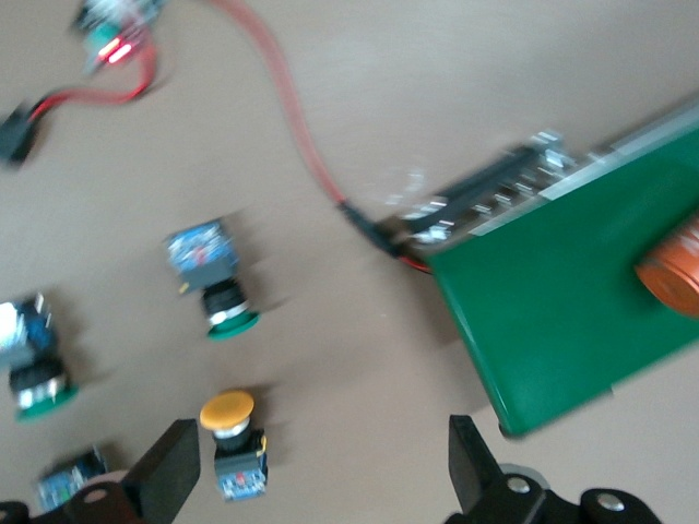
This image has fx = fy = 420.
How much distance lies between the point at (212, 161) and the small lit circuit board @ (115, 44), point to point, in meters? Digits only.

0.087

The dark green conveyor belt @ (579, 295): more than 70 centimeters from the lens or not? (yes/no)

No.

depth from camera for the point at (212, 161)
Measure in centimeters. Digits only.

28.8

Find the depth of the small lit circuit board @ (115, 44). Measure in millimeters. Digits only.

257

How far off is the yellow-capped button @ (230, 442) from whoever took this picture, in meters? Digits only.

0.309

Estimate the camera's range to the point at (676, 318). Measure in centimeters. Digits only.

28.4

